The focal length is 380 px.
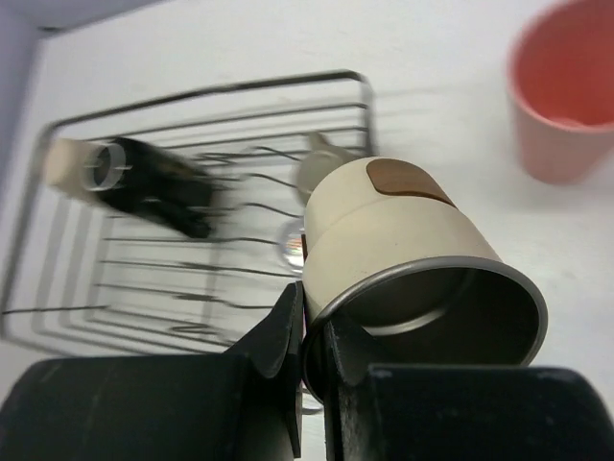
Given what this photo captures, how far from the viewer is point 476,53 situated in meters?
0.35

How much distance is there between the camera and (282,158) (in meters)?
0.42

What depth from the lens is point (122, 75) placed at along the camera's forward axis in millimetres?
576

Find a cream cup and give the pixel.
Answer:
[393,235]

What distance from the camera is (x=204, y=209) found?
1.332 feet

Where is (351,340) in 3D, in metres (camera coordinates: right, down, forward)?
(0.008, 0.023, 0.085)

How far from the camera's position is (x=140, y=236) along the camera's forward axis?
49.1cm

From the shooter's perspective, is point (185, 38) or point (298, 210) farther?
point (185, 38)

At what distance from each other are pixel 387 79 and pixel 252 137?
0.539 feet

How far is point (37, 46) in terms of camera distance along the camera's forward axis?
0.73 metres

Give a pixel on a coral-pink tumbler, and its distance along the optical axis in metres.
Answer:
(561,106), 0.296 metres

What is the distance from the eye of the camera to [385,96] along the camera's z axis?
0.38 meters

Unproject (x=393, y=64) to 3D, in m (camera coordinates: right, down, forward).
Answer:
(0.081, -0.177, 0.386)

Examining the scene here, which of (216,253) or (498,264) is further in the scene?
(216,253)

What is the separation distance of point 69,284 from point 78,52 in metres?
0.41

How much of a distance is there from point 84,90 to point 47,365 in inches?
28.43

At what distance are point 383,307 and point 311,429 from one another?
243 millimetres

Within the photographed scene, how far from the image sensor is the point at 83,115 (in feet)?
1.93

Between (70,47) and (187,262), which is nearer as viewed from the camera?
(187,262)
